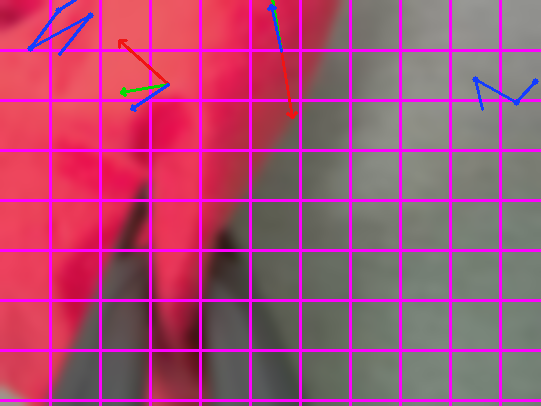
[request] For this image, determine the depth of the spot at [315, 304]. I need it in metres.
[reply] 0.128 meters.
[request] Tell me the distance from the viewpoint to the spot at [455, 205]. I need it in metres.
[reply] 0.116 meters.
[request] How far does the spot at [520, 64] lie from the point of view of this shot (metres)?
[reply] 0.110 meters.
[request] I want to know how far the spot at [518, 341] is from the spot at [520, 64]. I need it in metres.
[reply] 0.063 meters.
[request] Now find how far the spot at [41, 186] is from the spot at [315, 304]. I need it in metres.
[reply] 0.089 meters.
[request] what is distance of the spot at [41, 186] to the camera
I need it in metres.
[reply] 0.130 meters.
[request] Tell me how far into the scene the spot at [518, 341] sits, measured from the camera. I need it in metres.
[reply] 0.116 meters.
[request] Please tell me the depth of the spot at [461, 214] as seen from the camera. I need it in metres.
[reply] 0.116 meters.
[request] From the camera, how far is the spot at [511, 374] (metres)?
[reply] 0.117 meters.
